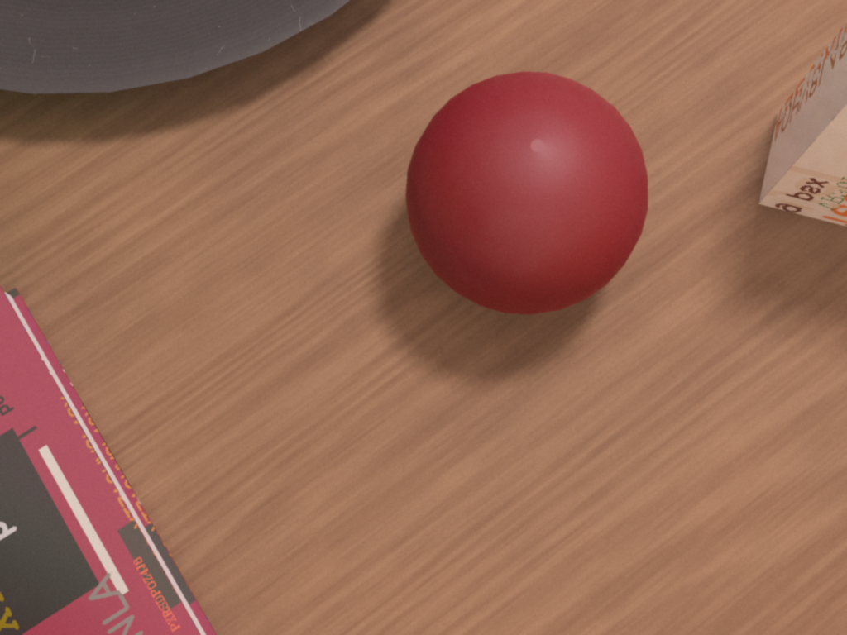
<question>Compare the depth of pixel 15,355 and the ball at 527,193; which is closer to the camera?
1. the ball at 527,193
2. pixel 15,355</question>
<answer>1. the ball at 527,193</answer>
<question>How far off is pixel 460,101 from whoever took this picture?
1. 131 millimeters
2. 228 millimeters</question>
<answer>2. 228 millimeters</answer>
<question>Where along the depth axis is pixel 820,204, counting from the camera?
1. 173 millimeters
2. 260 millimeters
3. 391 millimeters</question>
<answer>2. 260 millimeters</answer>
